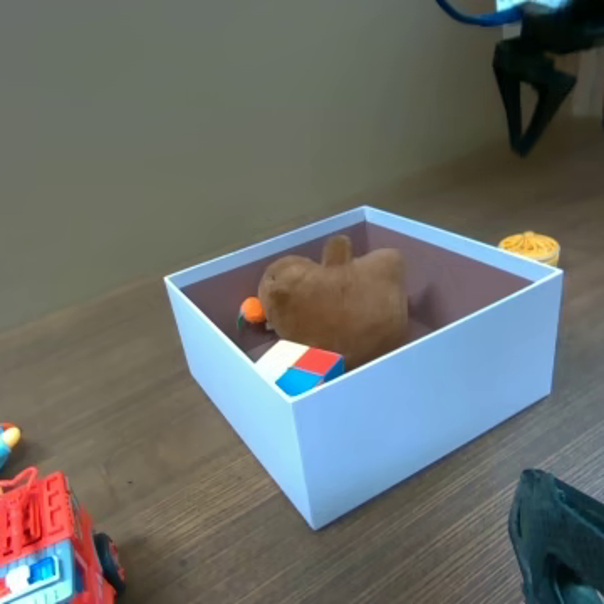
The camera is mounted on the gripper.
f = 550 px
1. Give me the range from the camera to the plush near [336, 301]. Use centimeters. Roughly is fine.
39 cm
2. Figure out whether the box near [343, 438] lies left or right of the hand.
right
3. Is the wheel sitting left or right of the fingertips?
left
4. Using the camera on my hand, how far up or down is the wheel from where I point, in centimeters? Roughly is fine.
down 16 cm
5. left or right to line up w/ the plush near [336, 301]?
right
